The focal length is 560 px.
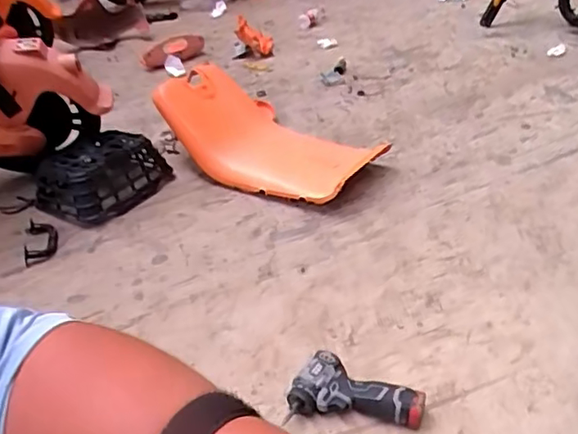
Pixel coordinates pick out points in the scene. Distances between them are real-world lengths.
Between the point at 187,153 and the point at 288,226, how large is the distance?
0.46 m

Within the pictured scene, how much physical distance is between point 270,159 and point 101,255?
0.48 metres

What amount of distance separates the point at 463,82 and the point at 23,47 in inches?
58.48

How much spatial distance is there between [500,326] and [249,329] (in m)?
0.48

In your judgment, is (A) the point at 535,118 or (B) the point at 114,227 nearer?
(B) the point at 114,227

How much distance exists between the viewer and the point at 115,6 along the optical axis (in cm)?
231.3

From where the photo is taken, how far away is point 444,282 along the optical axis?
3.833 ft

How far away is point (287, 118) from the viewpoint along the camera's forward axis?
1838mm

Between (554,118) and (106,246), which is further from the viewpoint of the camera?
(554,118)

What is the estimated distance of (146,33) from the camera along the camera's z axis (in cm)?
221.2

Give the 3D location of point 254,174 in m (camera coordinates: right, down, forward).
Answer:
(-0.092, -0.111, 1.476)

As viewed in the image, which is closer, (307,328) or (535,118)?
(307,328)

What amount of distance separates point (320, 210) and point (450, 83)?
98.4 cm

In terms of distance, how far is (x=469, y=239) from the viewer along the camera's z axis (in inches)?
50.73

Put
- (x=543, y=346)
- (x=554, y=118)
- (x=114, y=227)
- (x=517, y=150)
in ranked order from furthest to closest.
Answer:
(x=554, y=118)
(x=517, y=150)
(x=114, y=227)
(x=543, y=346)

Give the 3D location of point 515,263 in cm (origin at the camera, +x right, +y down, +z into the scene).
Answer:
(48.6, 9.9, 120.5)

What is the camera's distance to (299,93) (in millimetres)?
2096

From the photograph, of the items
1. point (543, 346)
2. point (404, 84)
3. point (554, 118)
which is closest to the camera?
point (543, 346)

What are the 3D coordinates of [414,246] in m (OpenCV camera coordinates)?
(0.283, 0.067, 1.262)

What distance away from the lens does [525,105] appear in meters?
1.90

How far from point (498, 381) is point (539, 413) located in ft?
0.25

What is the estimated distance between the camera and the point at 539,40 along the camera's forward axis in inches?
94.16

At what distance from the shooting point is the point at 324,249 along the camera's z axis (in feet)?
4.19
